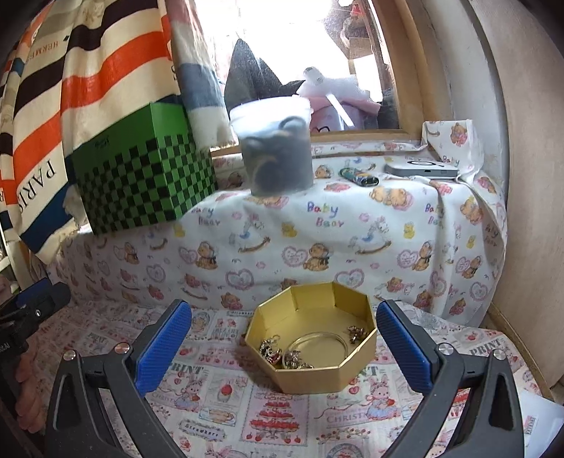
Query: Please determine how far apart the point at <224, 413> and the printed cloth at <281, 420> are. Tell me briefly.
Result: Close to 2.0 inches.
Query: What is the depth value of the point at <260, 389>? Answer in a sentence.
Result: The camera is 6.5 inches from the point at <260, 389>.
Query: In terms of distance to the camera, which is greater: the point at <130, 305> or the draped shelf at <356, 229>? Answer in a sentence.
Result: I'd go with the point at <130, 305>.
Query: Say the depth of the printed cloth at <281, 420>. Tell me briefly.
Result: Looks like 5.2 inches.
